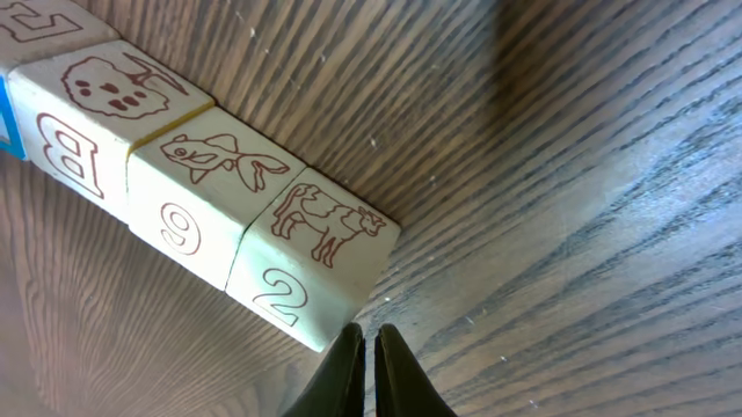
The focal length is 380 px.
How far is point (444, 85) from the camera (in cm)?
7.8
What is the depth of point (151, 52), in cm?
10.1
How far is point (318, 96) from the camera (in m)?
0.090
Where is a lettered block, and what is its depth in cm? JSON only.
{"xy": [99, 99], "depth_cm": 8.7}
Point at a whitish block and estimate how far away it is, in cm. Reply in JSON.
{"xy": [318, 241], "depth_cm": 8.9}
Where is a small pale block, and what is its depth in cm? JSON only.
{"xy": [210, 173], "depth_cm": 8.9}
